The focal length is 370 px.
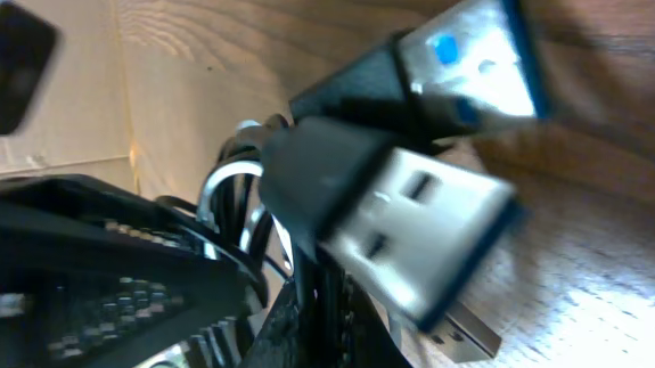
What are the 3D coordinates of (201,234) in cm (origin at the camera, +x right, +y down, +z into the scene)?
(-4.9, 2.0, 14.3)

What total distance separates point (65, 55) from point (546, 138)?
0.855 m

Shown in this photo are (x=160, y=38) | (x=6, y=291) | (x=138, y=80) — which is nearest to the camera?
(x=6, y=291)

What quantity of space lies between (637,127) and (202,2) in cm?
29.3

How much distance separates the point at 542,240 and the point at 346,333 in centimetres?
6.3

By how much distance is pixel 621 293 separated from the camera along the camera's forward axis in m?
0.087

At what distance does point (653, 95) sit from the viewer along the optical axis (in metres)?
0.076

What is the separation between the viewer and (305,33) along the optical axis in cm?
17.3

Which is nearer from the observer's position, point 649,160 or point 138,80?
point 649,160

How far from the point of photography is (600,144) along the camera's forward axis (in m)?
0.085

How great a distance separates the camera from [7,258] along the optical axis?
3.73 inches

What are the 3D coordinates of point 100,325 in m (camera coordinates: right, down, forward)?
(-0.071, 0.044, 0.113)

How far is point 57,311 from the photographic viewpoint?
0.105 meters

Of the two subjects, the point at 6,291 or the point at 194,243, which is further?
the point at 194,243

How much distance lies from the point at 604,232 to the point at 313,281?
0.224ft

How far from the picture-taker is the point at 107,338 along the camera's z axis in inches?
4.48

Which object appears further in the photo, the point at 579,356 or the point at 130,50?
the point at 130,50

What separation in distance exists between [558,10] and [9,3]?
0.470 feet

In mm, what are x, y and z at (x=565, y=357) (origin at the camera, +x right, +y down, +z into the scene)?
(63, 46, 101)

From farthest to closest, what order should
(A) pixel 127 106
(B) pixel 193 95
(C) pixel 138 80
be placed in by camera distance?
(A) pixel 127 106
(C) pixel 138 80
(B) pixel 193 95

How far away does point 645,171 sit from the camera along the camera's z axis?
8.0 cm

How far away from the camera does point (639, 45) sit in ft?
0.251

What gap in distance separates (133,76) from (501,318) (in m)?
0.697
